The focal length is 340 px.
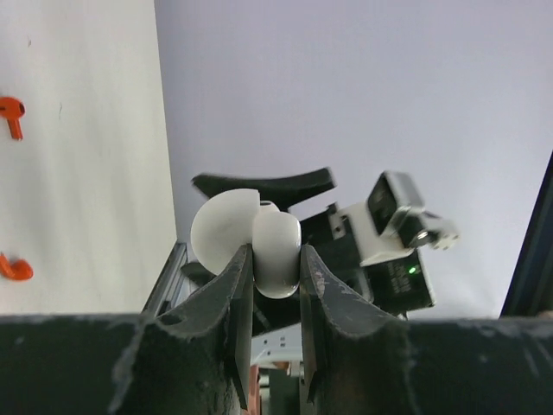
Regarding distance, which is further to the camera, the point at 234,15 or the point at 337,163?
the point at 337,163

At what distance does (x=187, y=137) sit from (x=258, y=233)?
0.66 m

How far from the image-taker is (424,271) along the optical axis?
301 millimetres

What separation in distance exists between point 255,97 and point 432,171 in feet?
1.49

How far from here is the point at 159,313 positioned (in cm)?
60.4

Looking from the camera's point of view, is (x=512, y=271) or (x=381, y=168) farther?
(x=512, y=271)

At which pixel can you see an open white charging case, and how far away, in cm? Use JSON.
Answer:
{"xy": [275, 251], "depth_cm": 13.2}

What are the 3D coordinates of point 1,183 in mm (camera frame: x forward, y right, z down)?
(232, -195, -16)

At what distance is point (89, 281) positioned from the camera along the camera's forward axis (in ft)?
1.18

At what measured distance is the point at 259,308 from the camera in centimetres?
24.5

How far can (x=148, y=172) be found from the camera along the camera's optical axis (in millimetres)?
565

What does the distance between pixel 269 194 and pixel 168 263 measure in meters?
0.51

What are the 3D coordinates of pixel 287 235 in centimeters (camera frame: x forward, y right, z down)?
(13.3, 0.2, 1.1)

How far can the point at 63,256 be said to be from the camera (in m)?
0.31

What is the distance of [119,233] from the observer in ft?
1.45

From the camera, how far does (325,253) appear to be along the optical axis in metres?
0.27

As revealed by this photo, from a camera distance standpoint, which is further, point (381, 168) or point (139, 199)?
point (381, 168)

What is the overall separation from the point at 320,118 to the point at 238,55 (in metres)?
0.22
